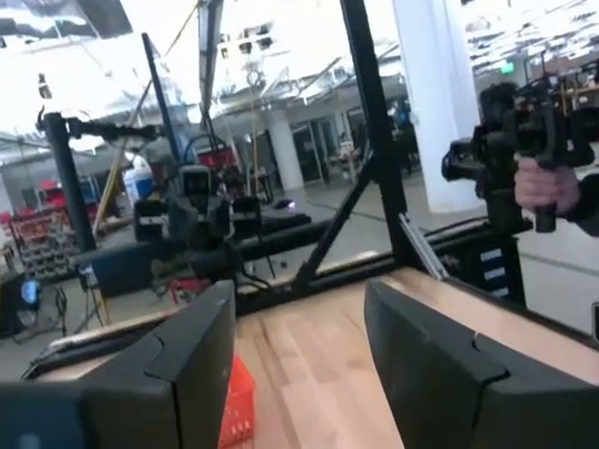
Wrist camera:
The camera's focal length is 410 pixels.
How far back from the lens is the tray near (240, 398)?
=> 40.4 centimetres.
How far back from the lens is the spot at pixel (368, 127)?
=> 77.6 centimetres.
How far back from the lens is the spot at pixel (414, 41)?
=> 339.1 centimetres.
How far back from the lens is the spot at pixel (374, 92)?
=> 76.3 centimetres.
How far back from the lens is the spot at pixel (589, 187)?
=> 56.3 centimetres.
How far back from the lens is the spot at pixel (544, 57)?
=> 427.5 centimetres.
